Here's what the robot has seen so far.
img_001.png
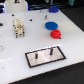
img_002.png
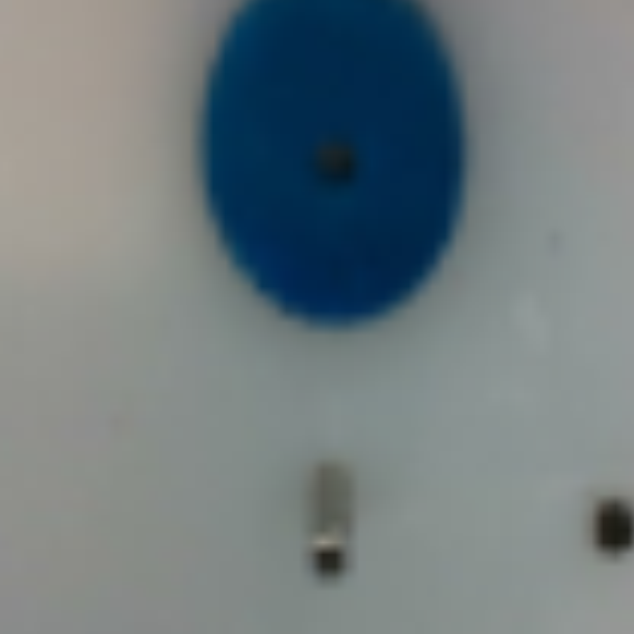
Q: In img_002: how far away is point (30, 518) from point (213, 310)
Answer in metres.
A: 0.11
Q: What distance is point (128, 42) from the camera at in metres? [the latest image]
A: 0.26
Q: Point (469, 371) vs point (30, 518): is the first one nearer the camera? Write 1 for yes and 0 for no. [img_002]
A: 1
